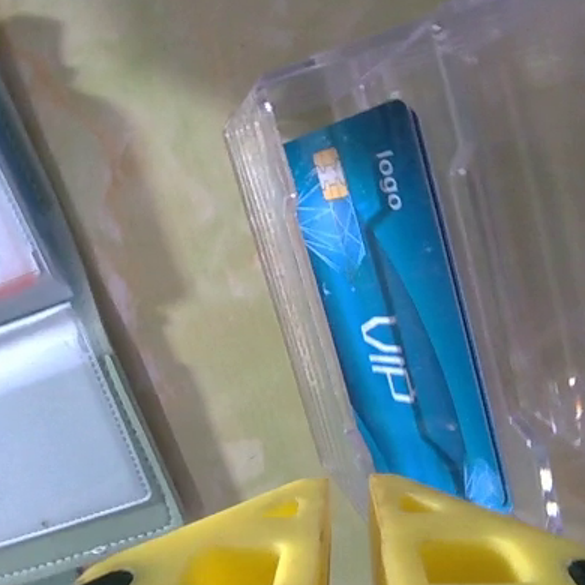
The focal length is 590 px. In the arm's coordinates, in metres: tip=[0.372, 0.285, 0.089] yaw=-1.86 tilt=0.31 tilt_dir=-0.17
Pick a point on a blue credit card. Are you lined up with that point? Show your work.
Blue credit card: pixel (369, 221)
Spot straight below the gripper: (356, 399)
Error right in the picture ~ 0.004 m
Error up in the picture ~ 0.044 m
Picture right, in the arm's axes = (cos(yaw), sin(yaw)) = (cos(-1.86), sin(-1.86)) = (-0.285, -0.958)
Picture up, in the arm's axes = (-sin(yaw), cos(yaw)) = (0.958, -0.285)
Move = error right * picture right + error up * picture up = 0.004 * (-0.285, -0.958) + 0.044 * (0.958, -0.285) = (0.041, -0.016) m
New position = tip + move = (0.372, 0.285) + (0.041, -0.016) = (0.413, 0.269) m
Distance to move = sqrt(0.041**2 + (-0.016)**2) = 0.044 m
Lined up (within 0.02 m)? 0.044 >= 0.02, so no
